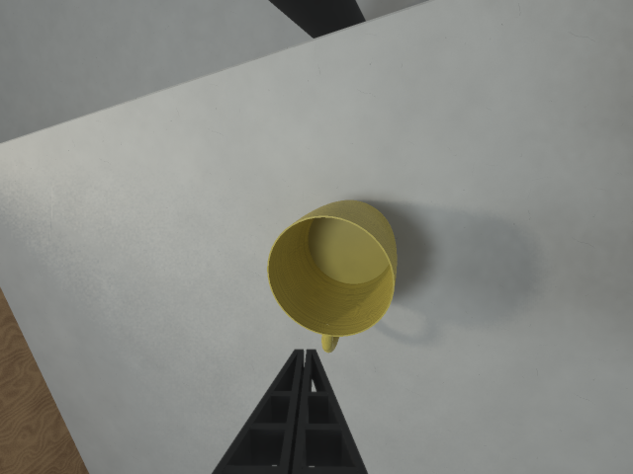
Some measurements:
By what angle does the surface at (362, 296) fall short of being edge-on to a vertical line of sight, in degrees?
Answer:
5°
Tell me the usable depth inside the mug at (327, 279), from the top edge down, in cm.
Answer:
8.5 centimeters
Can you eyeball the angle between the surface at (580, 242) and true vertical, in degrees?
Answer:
90°
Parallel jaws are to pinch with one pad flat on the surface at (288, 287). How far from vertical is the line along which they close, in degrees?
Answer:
89°
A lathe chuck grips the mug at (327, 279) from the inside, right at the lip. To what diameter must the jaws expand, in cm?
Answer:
9.7 centimeters
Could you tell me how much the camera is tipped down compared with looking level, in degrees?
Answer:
66°
